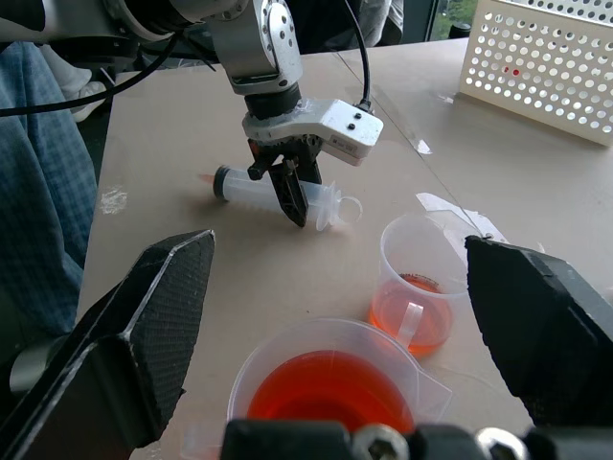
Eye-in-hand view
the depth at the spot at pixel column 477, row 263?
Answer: About 9.4 cm.
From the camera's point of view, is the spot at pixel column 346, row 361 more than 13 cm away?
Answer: Yes
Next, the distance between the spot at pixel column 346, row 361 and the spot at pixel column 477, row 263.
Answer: They're about 15.2 cm apart.
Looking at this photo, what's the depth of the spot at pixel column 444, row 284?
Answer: Somewhere near 28.7 cm.
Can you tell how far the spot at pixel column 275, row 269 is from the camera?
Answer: Its depth is about 34.3 cm.
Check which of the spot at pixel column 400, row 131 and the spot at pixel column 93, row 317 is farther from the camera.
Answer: the spot at pixel column 400, row 131
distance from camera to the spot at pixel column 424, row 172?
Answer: I'd estimate 43.9 cm.
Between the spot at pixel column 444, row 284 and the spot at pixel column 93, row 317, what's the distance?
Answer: 26.8 cm
